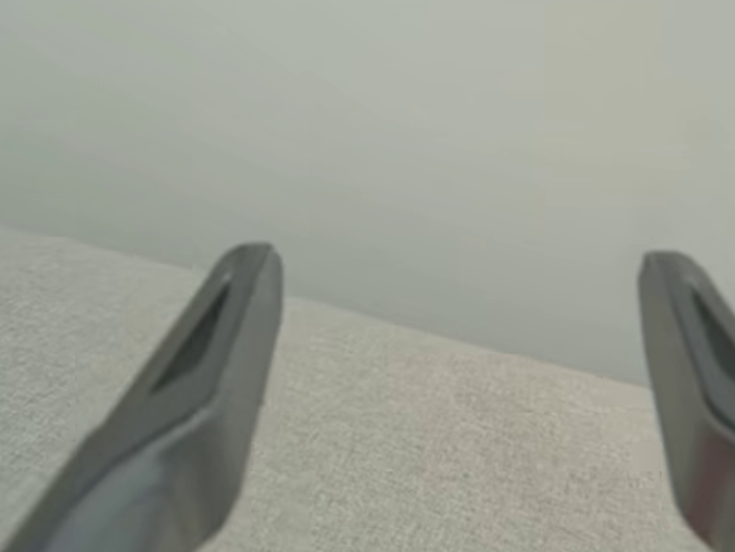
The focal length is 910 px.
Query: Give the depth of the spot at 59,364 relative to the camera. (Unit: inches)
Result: Around 16.8 inches.
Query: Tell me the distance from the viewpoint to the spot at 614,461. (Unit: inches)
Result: 16.4 inches or so.
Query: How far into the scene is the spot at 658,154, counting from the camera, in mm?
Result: 609 millimetres, roughly.
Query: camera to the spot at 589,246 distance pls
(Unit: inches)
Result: Somewhere near 25.9 inches.
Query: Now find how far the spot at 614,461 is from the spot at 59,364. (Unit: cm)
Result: Roughly 25.7 centimetres.
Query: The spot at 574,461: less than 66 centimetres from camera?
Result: yes
